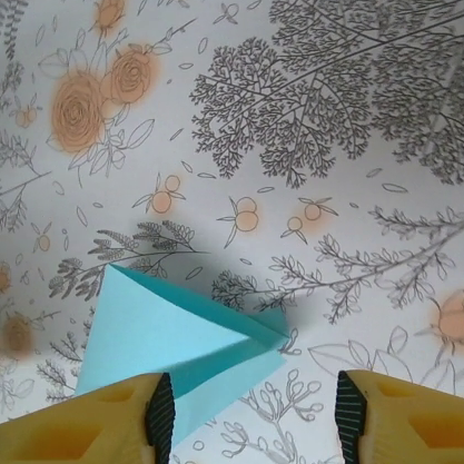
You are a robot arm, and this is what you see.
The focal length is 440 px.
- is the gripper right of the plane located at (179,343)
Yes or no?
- Yes.
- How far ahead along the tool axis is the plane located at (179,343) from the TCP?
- 70 mm.
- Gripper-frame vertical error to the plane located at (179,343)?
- Down: 46 mm.
